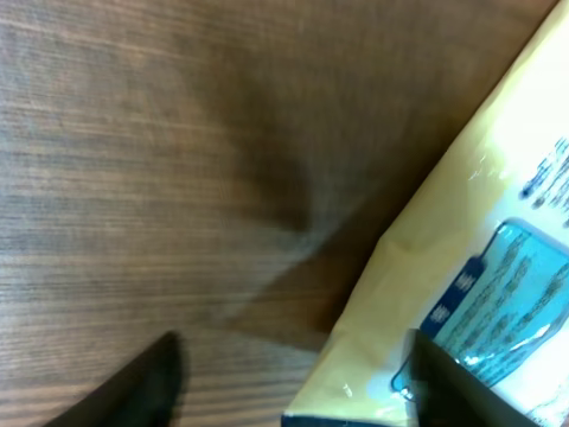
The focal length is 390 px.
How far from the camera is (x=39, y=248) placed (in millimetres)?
90

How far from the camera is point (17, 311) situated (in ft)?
0.308

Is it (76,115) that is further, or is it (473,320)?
(473,320)

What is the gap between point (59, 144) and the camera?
3.29 inches

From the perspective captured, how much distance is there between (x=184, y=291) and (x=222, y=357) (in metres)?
0.028

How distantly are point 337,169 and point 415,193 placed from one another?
0.029 meters

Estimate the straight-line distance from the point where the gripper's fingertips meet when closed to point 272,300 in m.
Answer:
0.024

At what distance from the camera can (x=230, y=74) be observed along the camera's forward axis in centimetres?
9.0

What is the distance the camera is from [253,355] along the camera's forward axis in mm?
123

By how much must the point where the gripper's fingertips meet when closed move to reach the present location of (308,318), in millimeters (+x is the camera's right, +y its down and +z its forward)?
(6, 0, 30)

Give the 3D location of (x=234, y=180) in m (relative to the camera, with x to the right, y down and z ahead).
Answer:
(-0.013, -0.008, 0.099)

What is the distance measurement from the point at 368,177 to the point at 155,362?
0.241 ft

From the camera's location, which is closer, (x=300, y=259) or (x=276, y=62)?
(x=276, y=62)

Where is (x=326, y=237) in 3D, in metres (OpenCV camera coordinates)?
(0.013, 0.007, 0.115)

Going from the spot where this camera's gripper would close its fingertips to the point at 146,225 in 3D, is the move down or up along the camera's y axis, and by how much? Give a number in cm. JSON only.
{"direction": "up", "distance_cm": 3.1}

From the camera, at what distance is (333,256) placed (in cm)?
11.9

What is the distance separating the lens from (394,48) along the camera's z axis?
100 millimetres

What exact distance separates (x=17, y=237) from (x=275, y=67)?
7.1 cm

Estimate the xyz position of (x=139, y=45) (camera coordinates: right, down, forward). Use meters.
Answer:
(-0.031, -0.035, 0.082)

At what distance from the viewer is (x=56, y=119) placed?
0.082 m

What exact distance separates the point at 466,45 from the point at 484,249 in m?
0.058

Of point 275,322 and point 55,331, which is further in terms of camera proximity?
point 275,322

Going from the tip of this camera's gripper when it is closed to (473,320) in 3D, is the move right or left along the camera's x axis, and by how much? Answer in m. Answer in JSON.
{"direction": "right", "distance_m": 0.050}

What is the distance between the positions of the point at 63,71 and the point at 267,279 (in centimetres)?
7.2

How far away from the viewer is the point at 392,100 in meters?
0.106
